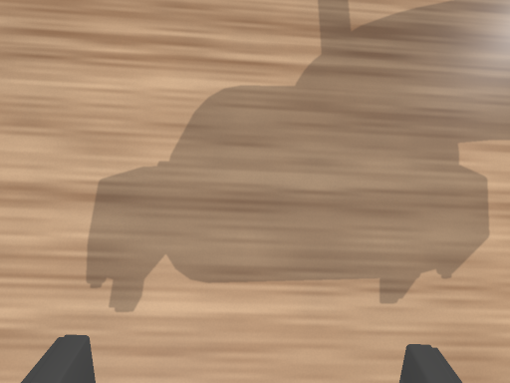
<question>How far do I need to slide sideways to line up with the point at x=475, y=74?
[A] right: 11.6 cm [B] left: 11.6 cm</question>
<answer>A</answer>
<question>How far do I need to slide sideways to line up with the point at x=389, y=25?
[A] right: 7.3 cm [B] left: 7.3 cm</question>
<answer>A</answer>
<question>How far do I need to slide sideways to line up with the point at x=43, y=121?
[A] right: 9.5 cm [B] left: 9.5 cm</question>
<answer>B</answer>
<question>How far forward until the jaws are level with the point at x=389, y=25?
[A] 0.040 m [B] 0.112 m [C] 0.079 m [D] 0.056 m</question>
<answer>B</answer>
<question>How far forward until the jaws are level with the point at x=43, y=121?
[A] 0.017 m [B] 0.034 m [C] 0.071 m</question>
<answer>C</answer>
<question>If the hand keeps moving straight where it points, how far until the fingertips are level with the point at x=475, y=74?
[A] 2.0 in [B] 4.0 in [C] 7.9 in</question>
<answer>B</answer>
